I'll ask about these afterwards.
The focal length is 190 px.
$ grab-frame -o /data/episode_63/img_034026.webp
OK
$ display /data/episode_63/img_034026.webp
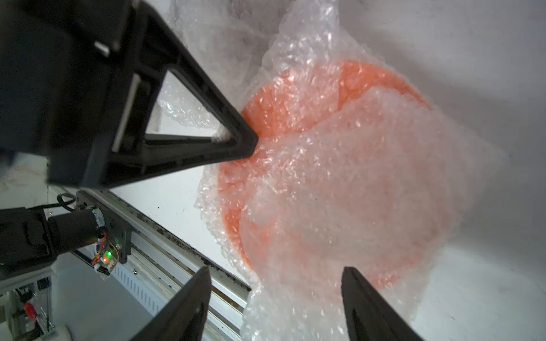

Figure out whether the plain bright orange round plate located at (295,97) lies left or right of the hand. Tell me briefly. Right, that's it.
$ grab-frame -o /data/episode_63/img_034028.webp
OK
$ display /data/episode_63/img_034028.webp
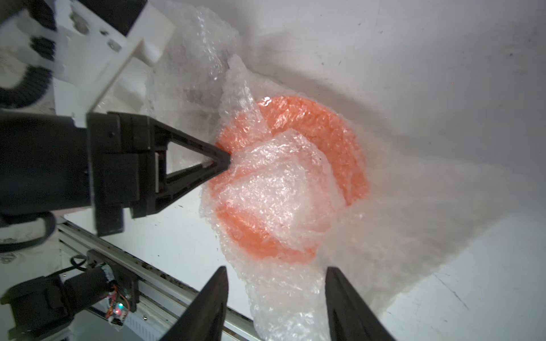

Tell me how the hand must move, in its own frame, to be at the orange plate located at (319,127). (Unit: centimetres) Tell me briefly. Approximately 3.8cm right, 4.5cm up and 10.0cm forward.
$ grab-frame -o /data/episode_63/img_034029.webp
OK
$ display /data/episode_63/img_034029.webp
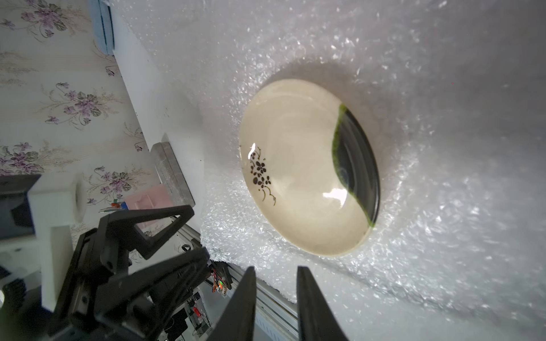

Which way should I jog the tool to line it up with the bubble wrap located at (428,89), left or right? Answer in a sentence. For the bubble wrap located at (428,89), it's right.
